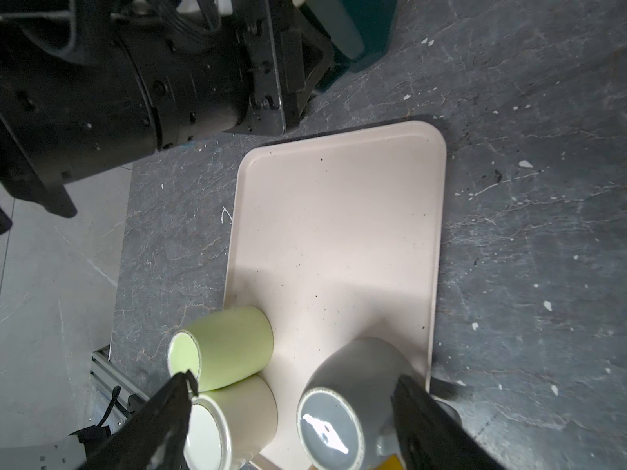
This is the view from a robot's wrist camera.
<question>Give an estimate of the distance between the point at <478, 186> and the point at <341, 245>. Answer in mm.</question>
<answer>Roughly 137mm</answer>
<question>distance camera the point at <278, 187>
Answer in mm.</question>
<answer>Roughly 356mm</answer>
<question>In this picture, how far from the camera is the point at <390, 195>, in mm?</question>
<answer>Roughly 279mm</answer>
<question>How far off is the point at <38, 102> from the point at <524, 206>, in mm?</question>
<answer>Roughly 304mm</answer>
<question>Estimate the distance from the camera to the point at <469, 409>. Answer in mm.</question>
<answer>Roughly 233mm</answer>
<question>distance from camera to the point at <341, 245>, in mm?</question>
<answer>Roughly 302mm</answer>
